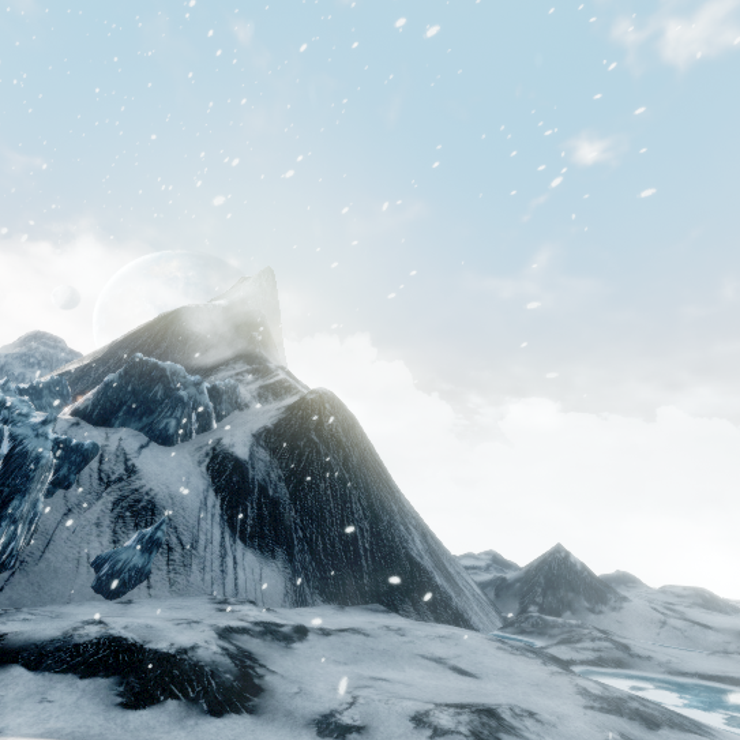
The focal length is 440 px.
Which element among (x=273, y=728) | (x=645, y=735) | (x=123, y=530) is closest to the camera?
(x=273, y=728)

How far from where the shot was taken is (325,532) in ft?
58.2

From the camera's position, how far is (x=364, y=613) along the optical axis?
1512 centimetres

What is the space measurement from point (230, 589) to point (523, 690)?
27.7 ft

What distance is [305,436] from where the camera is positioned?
21.5 meters

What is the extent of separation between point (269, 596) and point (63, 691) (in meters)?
9.14

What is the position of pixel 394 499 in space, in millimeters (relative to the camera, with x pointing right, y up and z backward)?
(1151, -6562, -22582)

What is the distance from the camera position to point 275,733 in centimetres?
538

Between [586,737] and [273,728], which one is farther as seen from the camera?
[586,737]

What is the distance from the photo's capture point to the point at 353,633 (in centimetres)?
1099

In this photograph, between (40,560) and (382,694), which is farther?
(40,560)

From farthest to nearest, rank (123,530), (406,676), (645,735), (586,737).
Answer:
(123,530) > (406,676) > (645,735) > (586,737)

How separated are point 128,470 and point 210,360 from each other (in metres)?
22.4

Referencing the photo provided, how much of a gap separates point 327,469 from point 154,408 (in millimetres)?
8825

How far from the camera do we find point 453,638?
11892mm

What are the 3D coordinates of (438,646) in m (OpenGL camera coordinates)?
(1.57, -6.59, -10.91)

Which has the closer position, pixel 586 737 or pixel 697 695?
pixel 586 737

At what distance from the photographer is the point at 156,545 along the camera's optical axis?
43.2 ft

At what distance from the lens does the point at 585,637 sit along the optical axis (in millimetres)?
16030

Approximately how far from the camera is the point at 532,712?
7.16 m

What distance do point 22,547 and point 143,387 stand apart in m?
10.2

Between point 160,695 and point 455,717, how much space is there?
3778 millimetres

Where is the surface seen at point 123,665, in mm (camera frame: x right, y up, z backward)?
(-3357, -4006, -5940)
